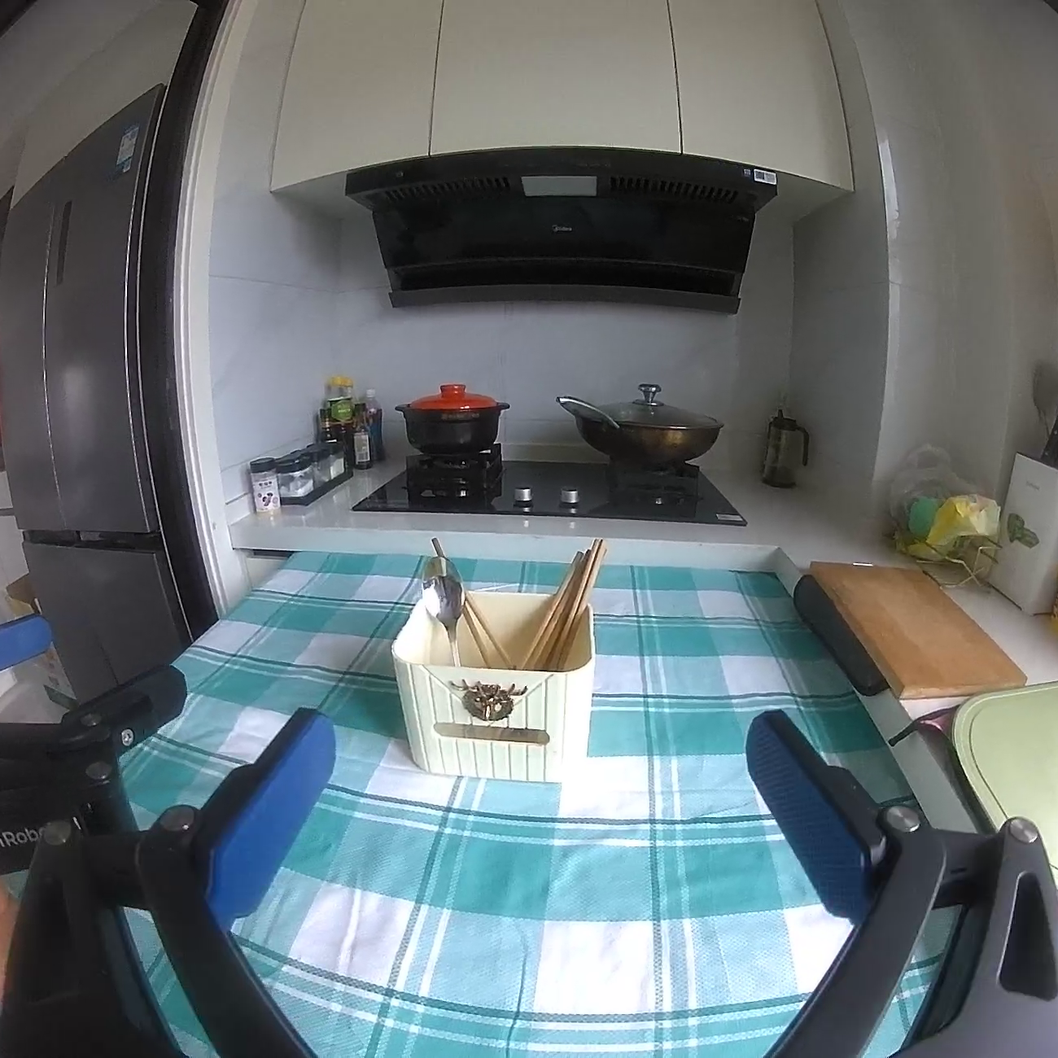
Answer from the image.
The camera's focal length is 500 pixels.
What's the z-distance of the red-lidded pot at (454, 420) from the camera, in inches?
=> ~39.1 in
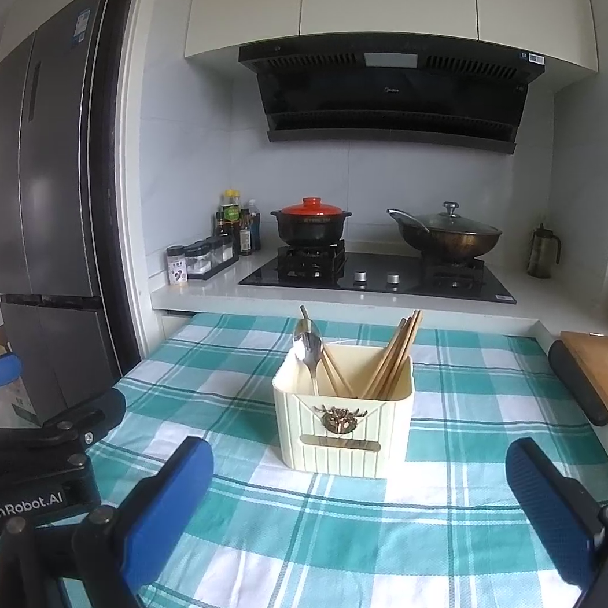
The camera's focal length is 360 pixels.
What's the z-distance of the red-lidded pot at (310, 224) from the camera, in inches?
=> ~39.4 in
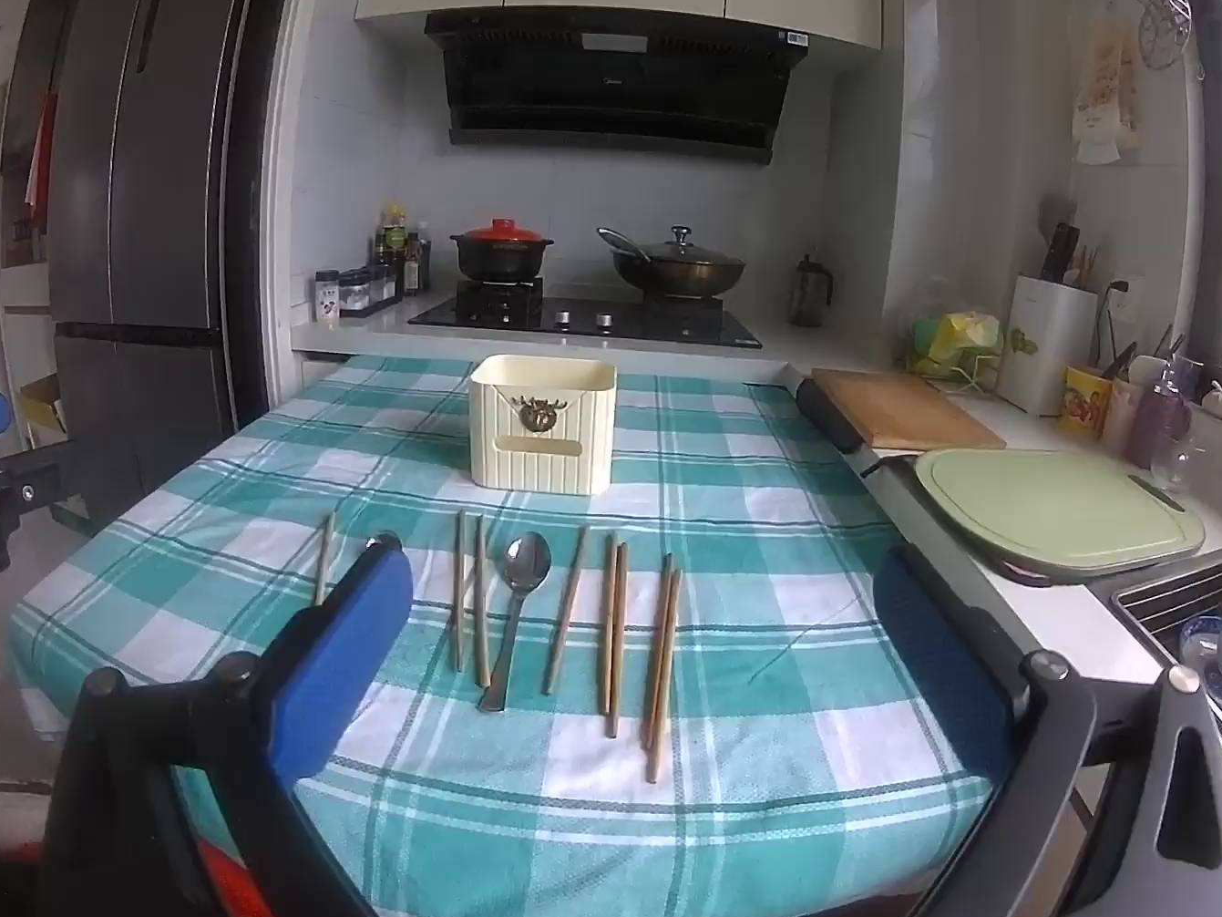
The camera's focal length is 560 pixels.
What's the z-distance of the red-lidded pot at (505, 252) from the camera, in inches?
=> ~48.6 in
